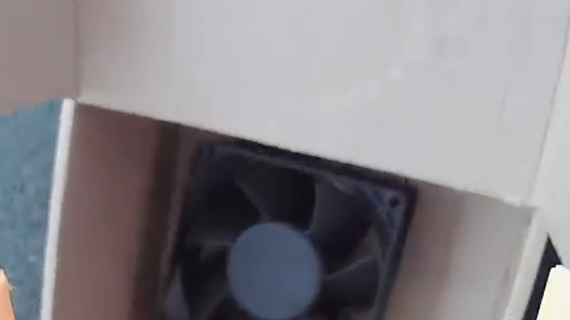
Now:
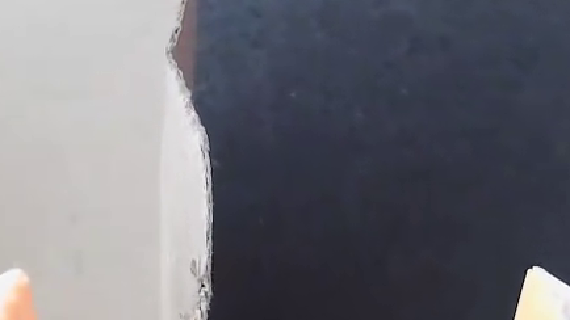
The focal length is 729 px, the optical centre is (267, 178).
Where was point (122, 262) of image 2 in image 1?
[488, 55]
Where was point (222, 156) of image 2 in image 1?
out of view
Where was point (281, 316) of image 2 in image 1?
hidden
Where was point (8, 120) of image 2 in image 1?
out of view
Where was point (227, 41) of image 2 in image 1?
out of view
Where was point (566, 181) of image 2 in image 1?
out of view
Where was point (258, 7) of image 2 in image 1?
out of view
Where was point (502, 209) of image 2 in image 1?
out of view
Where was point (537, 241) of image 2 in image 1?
out of view
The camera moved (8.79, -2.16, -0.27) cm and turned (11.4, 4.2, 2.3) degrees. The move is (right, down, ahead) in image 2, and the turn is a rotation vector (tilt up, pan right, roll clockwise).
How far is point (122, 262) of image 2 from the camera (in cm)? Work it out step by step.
Same point in image 1: (488, 55)
Lens distortion: too large to triangulate
Depth by eye ≈ 20.2 cm
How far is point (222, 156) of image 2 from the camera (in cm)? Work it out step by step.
Same point in image 1: out of view, so can't triangulate
Depth by eye ≈ 30.8 cm
